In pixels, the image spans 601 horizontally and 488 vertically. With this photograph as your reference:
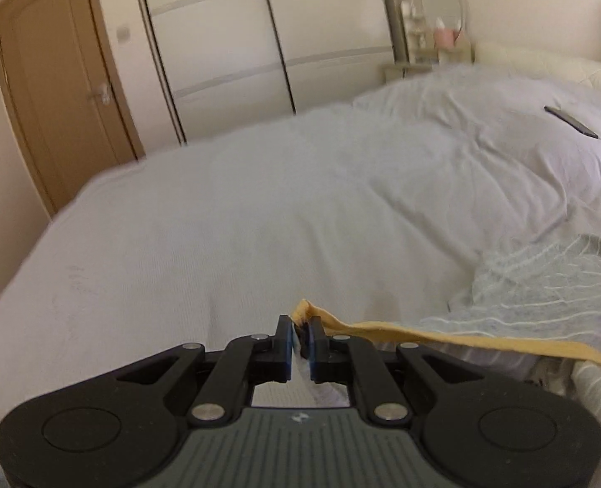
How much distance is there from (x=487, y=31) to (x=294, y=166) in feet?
5.311

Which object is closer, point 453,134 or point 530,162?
point 530,162

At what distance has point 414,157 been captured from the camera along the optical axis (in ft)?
1.646

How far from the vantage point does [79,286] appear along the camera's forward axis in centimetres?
33.9

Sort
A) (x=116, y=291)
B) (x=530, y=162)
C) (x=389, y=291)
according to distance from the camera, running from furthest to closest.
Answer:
(x=530, y=162), (x=116, y=291), (x=389, y=291)

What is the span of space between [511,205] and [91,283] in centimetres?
55.4

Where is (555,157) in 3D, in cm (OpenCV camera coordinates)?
(44.5, -15.6, 39.7)

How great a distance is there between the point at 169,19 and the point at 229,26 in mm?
405

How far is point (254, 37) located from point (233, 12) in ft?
0.789

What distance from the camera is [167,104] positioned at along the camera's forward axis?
1735mm

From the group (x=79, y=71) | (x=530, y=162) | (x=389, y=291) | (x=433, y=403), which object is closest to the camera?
(x=433, y=403)

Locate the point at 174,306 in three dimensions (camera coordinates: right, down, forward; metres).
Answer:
(-0.123, 0.061, 0.284)

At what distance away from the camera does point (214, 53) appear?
167.2 cm

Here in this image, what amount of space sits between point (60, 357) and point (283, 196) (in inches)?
14.45

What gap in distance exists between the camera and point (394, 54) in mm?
1892

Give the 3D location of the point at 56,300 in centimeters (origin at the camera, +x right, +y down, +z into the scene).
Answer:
(-32.4, 7.2, 31.8)

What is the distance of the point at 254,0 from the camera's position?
5.129 feet

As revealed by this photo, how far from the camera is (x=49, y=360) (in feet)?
0.762

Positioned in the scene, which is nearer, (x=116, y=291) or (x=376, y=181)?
(x=116, y=291)

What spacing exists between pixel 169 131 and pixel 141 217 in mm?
1586

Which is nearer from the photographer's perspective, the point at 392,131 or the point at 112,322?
the point at 112,322

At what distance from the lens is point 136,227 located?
45.9 cm

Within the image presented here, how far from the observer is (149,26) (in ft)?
4.911
